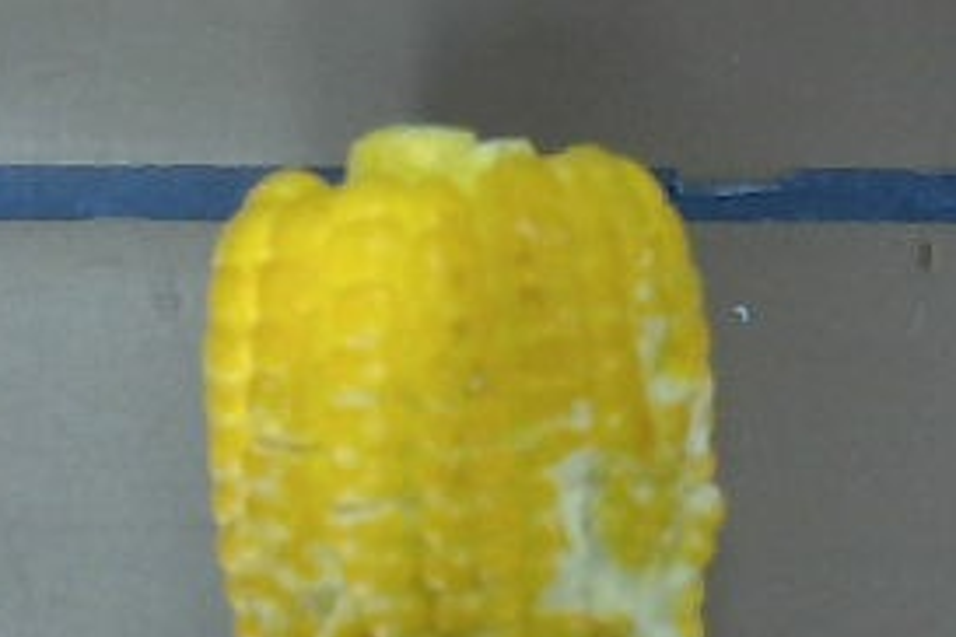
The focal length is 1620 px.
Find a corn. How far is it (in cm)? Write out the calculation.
Position in the image: (460, 344)
Opposite edges: (228, 595), (706, 560)
Size in pixels = √((706 − 228)² + (595 − 560)²) = 479 px
Physical size ≈ 4.9 cm
Depth = focal length × physical size ÷ size in pixels = 1620 × 4.9 ÷ 479 = 16.6 cm
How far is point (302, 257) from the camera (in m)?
0.165
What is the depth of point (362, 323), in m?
0.160
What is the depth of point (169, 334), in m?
0.301
